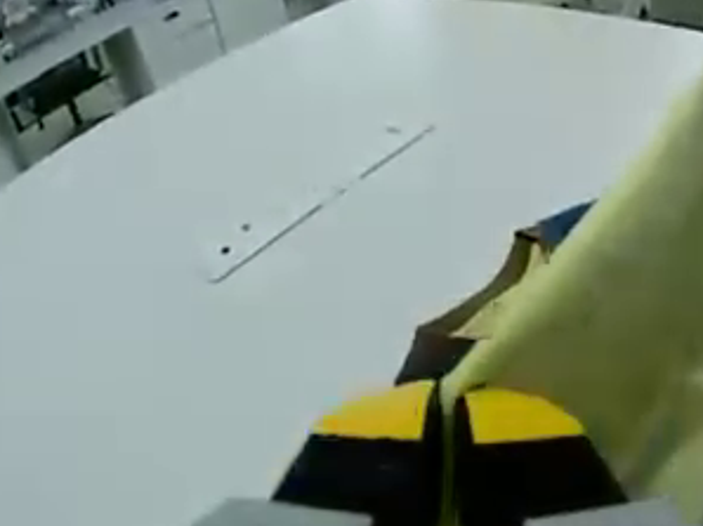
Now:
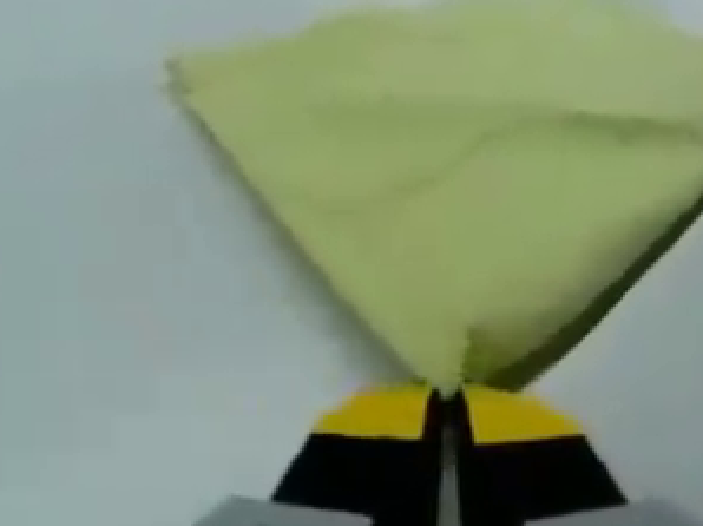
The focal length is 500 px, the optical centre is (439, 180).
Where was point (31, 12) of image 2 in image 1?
[95, 361]
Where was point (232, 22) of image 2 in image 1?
[312, 365]
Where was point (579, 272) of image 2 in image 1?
out of view
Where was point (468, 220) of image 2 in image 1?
out of view
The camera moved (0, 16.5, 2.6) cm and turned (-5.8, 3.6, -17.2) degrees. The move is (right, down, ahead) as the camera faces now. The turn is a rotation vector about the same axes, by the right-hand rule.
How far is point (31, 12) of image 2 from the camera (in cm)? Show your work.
Match in image 1: (95, 361)
Lens distortion: too large to triangulate
Depth: about 29.6 cm
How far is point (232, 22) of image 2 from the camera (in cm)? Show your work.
Match in image 1: (312, 365)
Lens distortion: too large to triangulate
Depth: about 29.8 cm
